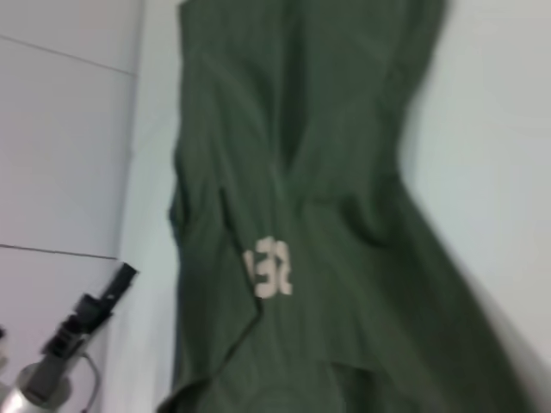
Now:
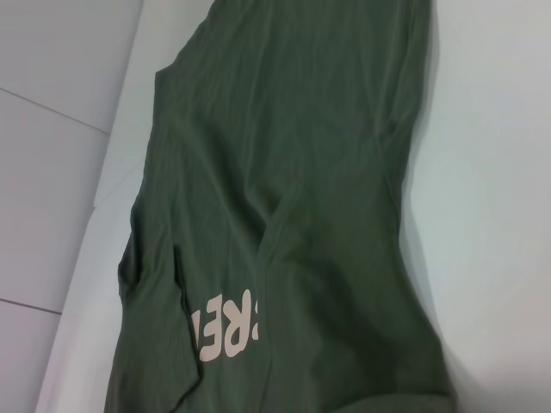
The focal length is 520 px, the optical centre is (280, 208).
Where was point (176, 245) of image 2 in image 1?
[221, 188]
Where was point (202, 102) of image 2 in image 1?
[229, 38]
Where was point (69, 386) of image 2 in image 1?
[135, 322]
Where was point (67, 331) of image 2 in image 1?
hidden
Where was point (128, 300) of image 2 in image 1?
[181, 241]
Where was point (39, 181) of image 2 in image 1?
[77, 130]
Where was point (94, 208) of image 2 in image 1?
[133, 152]
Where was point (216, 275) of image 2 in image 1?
[264, 217]
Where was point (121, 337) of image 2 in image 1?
[179, 277]
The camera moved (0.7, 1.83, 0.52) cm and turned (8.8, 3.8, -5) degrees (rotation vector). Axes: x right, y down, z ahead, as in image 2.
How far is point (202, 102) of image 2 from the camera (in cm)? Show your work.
Match in image 1: (229, 38)
Lens distortion: small
Corrected for the turn = (229, 38) rotated by (-8.8, -3.8, 5) degrees = (208, 117)
Parallax in y = 117 − 102 = 15 px
Pixels from centre = 117 − 208 = -91 px
Depth = (focal length × move down − pixels from centre × move ahead) ÷ parallax = (520 × 1.83 − (-91) × 0.52) ÷ 15 = (951.6 − (-47.32)) ÷ 15 = 998.92 ÷ 15 = 66.6 cm
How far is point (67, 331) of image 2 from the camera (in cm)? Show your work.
Match in image 1: hidden, so can't triangulate
Estimated depth ≈ 86.5 cm
